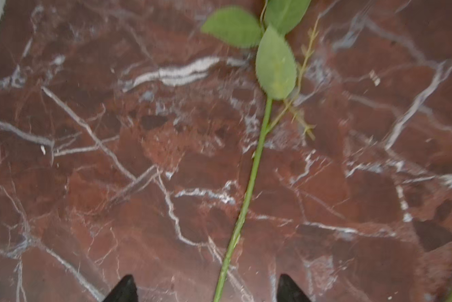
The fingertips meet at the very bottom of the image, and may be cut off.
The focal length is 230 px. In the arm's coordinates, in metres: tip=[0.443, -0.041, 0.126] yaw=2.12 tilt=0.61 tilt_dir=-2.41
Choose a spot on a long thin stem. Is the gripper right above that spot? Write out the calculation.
Long thin stem: at (269, 100)
Going straight down, the gripper lands at: (219, 235)
Gap right in the picture ≈ 0.048 m
Gap up in the picture ≈ 0.113 m
Picture right, in the arm's axes = (cos(yaw), sin(yaw)) = (cos(2.12), sin(2.12)) = (-0.522, 0.853)
Picture up, in the arm's axes = (-sin(yaw), cos(yaw)) = (-0.853, -0.522)
Move = gap right × picture right + gap up × picture up = 0.048 × (-0.522, 0.853) + 0.113 × (-0.853, -0.522) = (-0.121, -0.018) m
Target = tip + move = (0.443, -0.041) + (-0.121, -0.018) = (0.322, -0.059) m
Distance to move = √((-0.121)² + (-0.018)²) = 0.122 m
Lined up (within 0.02 m)? 0.122 ≥ 0.02, so no
